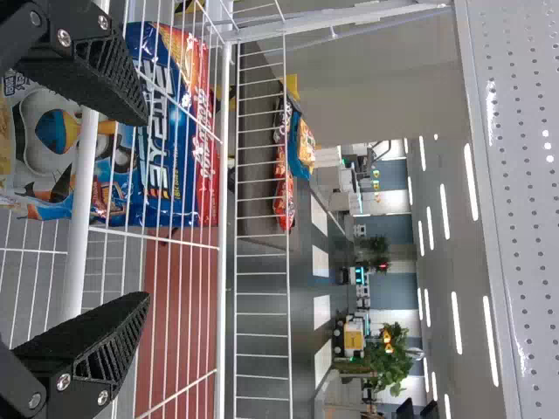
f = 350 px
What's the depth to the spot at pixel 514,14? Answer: 441 millimetres
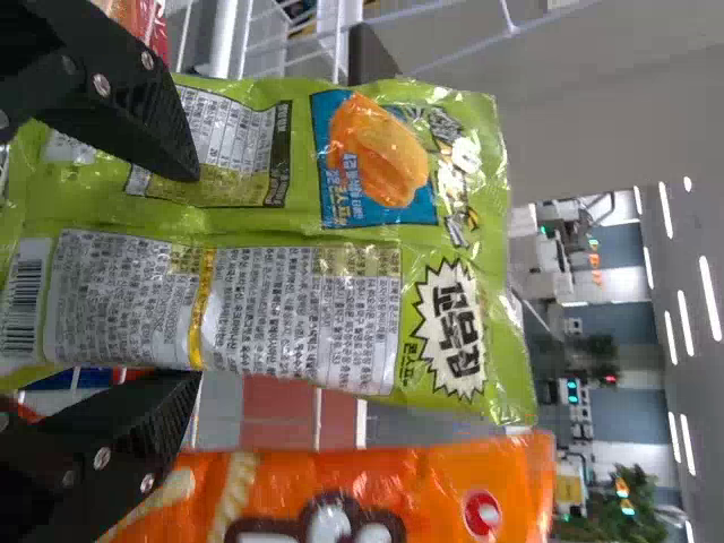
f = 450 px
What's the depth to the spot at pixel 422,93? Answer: 206 millimetres
